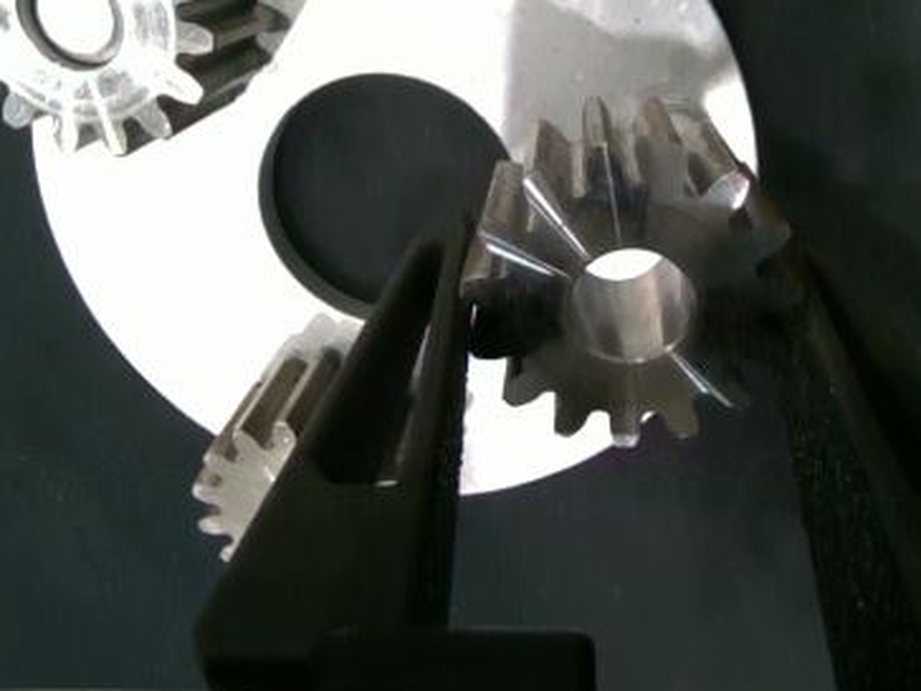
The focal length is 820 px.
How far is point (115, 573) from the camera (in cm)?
20.8
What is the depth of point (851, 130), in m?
0.154
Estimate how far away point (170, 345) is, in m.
0.171
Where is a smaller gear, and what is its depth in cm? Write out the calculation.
Position in the image: (251, 449)
Endpoints: (203, 531), (328, 317)
Apparent size = √((328 − 203)² + (531 − 317)²) = 248 px
True size ≈ 4.7 cm
Distance from the camera = focal length × true size ÷ apparent size = 820 × 4.7 ÷ 248 = 15.5 cm
